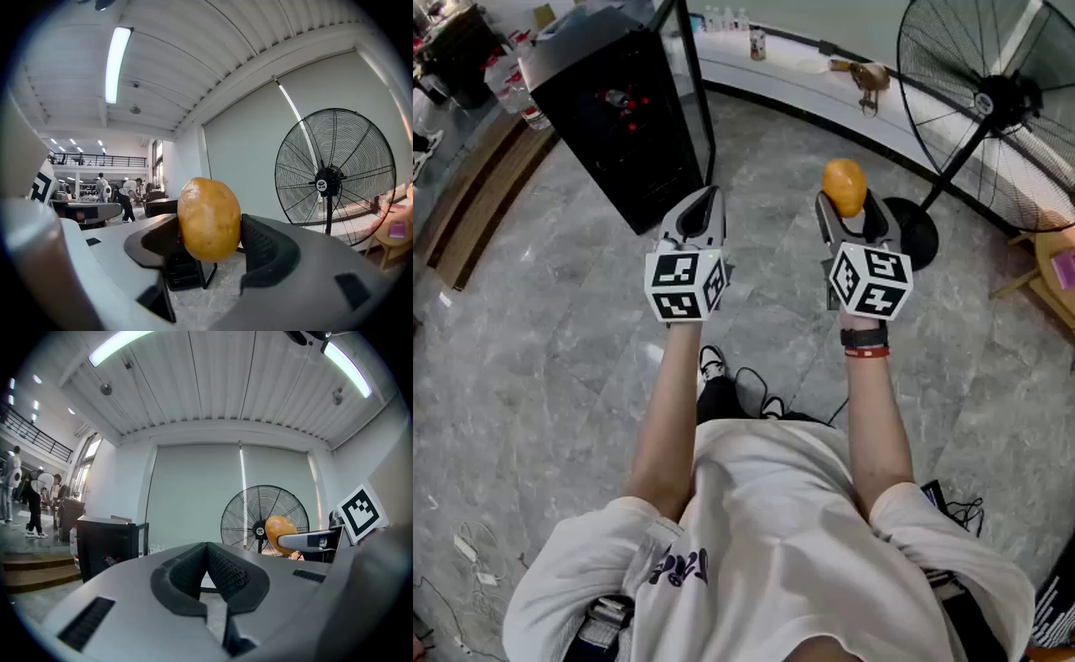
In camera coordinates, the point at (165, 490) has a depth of 1.85 meters.
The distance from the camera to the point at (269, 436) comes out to 1.75 meters.
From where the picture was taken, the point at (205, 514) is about 1.71 meters away.
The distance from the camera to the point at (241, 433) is 1.83 meters.
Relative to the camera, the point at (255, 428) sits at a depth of 1.71 meters.
